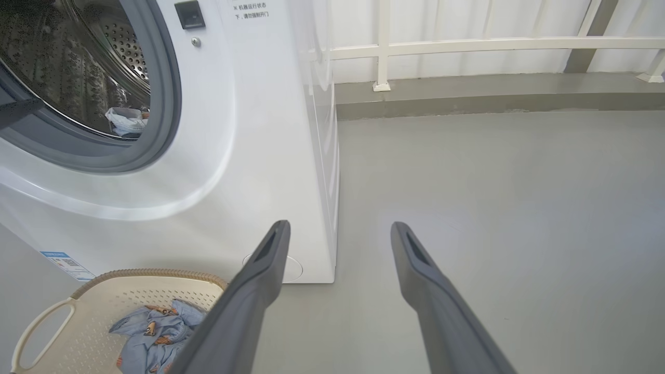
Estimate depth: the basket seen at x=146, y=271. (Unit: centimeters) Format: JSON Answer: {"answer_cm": 40.8}
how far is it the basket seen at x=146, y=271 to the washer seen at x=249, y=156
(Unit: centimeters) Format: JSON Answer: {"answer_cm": 29.0}
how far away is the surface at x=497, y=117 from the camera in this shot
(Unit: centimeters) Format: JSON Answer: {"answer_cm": 90.1}
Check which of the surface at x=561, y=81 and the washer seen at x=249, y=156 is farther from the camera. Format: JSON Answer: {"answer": "surface at x=561, y=81"}
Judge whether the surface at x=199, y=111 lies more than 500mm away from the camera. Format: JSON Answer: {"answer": false}
